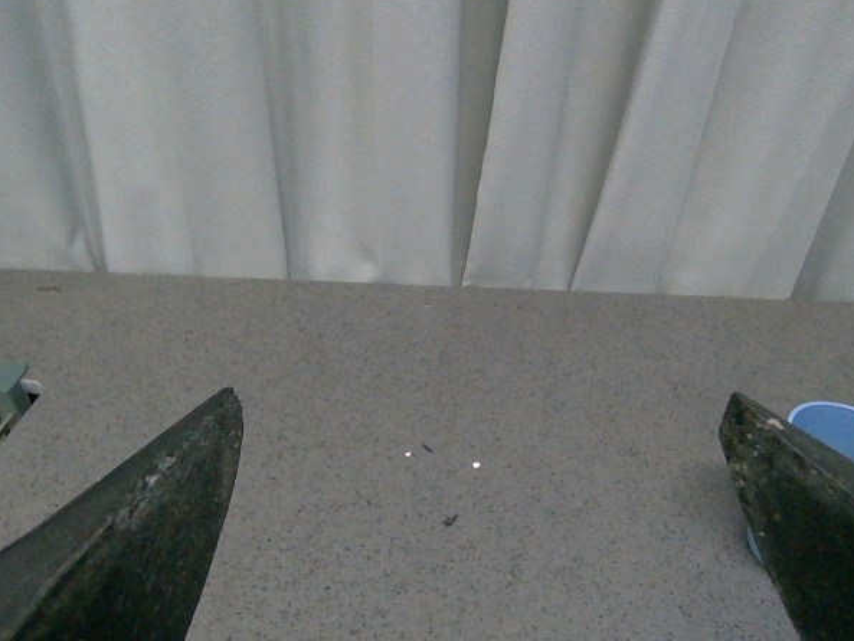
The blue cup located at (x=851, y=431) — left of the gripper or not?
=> no
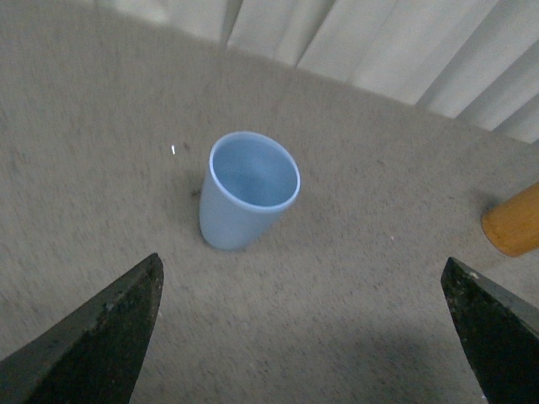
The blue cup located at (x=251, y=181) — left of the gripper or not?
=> yes
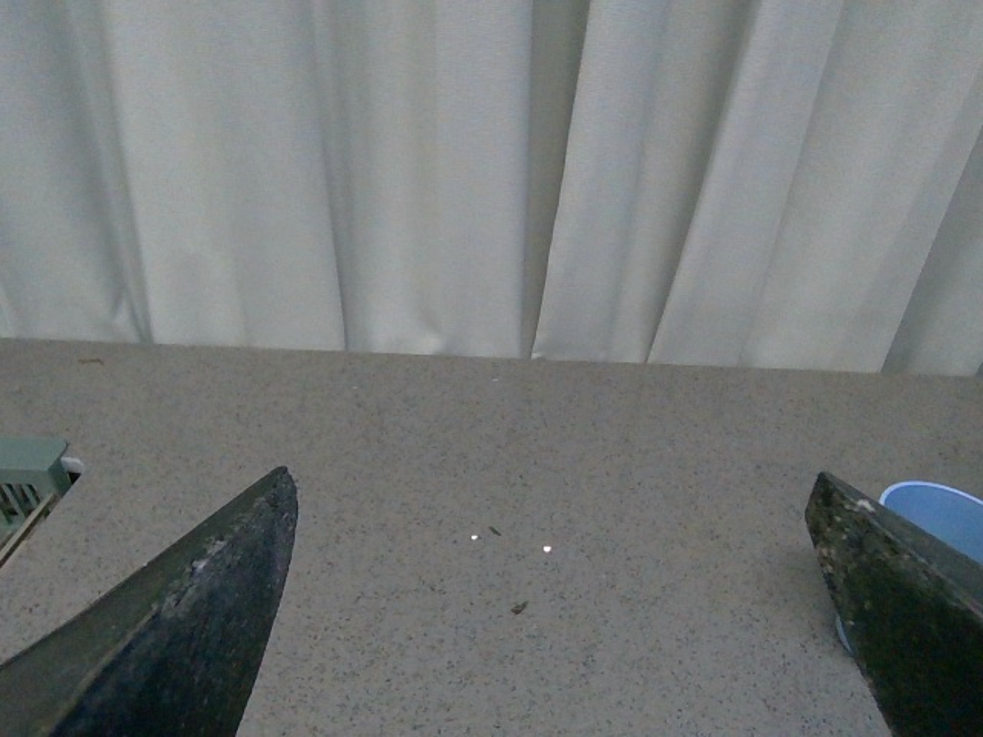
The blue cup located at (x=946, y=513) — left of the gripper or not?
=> no
